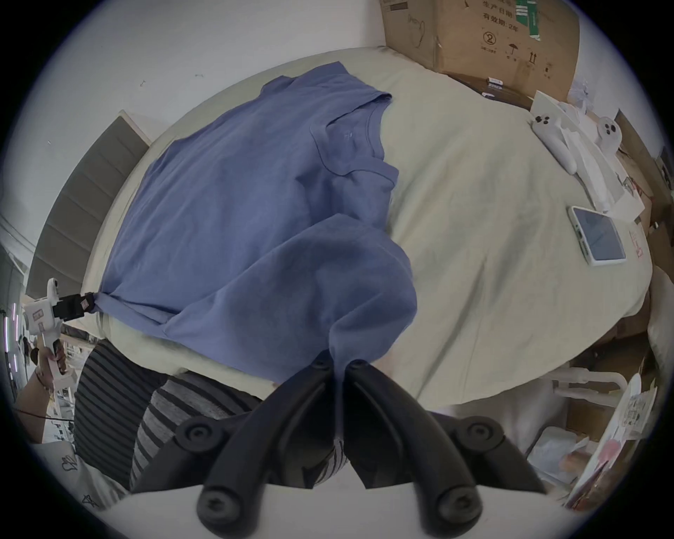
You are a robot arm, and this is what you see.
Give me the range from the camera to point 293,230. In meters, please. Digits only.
0.156

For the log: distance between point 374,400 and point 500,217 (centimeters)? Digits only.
17.6

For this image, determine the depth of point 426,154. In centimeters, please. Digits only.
17.1

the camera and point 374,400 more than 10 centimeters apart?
no

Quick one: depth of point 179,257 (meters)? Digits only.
0.186

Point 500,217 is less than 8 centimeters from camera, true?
no

